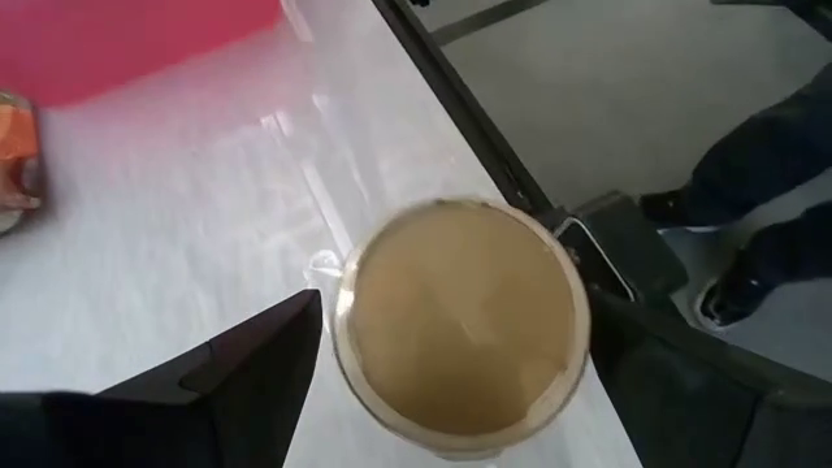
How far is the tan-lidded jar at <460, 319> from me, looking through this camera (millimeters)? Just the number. 99
